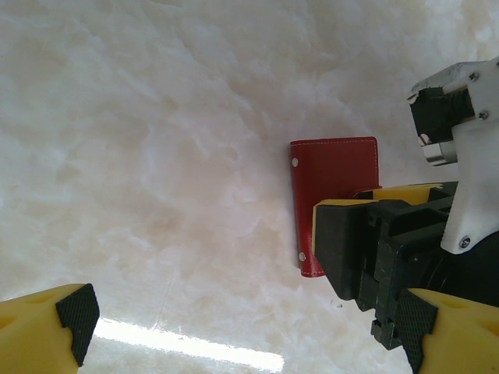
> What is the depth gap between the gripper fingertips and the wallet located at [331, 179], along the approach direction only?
0.145 meters
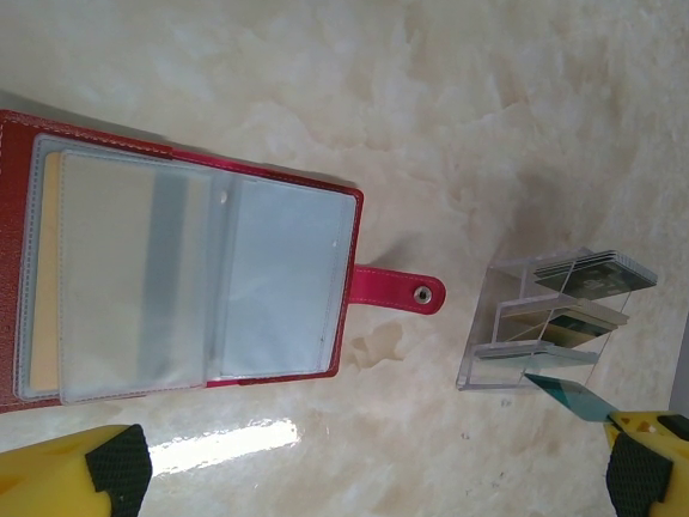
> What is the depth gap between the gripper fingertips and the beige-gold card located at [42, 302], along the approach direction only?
0.076 meters
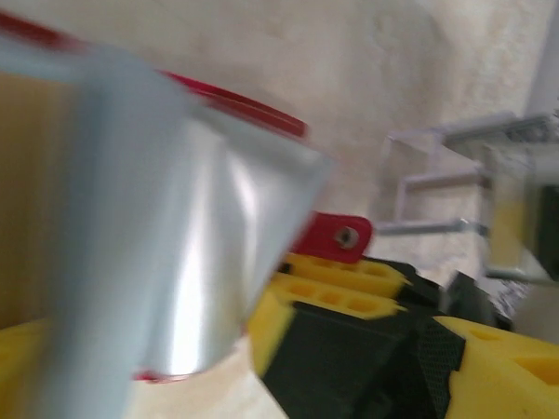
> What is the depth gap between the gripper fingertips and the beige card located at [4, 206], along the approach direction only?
0.009 meters
